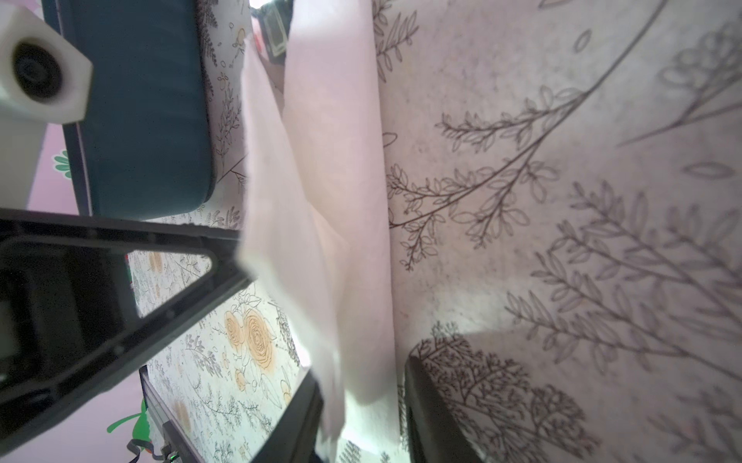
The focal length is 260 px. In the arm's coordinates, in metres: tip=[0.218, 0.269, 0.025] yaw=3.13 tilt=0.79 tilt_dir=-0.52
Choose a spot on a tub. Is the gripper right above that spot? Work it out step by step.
Tub: at (148, 120)
Where the gripper would land: (376, 364)
Gap right in the image ≈ -0.141 m
Gap up in the image ≈ 0.101 m
Image right, in the arm's axes = (cos(yaw), sin(yaw)) = (cos(3.13), sin(3.13)) = (-1.000, 0.012)
Image up, in the arm's axes = (-sin(yaw), cos(yaw)) = (-0.012, -1.000)
Move = gap right × image right + gap up × image up = -0.141 × (-1.000, 0.012) + 0.101 × (-0.012, -1.000) = (0.140, -0.103) m
New position = tip + move = (0.218, 0.269) + (0.140, -0.103) = (0.358, 0.166) m
Length of the move = √(0.140² + (-0.103)²) = 0.174 m
Lined up (within 0.02 m)? 0.174 ≥ 0.02, so no
